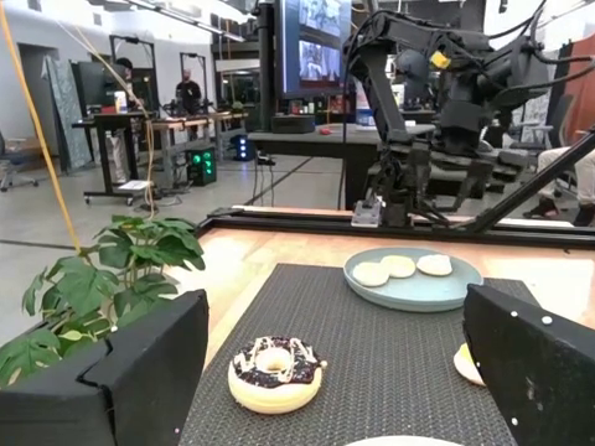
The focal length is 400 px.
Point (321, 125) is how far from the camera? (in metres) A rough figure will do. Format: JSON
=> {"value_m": 1.4}
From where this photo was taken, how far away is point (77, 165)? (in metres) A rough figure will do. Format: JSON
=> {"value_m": 4.9}
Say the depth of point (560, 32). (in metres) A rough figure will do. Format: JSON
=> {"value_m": 4.1}
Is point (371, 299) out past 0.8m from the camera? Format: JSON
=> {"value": false}
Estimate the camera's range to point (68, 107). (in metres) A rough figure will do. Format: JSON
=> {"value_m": 4.7}
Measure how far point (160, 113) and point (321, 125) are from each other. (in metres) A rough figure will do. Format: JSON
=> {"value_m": 3.5}
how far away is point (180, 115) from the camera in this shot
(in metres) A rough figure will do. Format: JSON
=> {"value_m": 4.5}
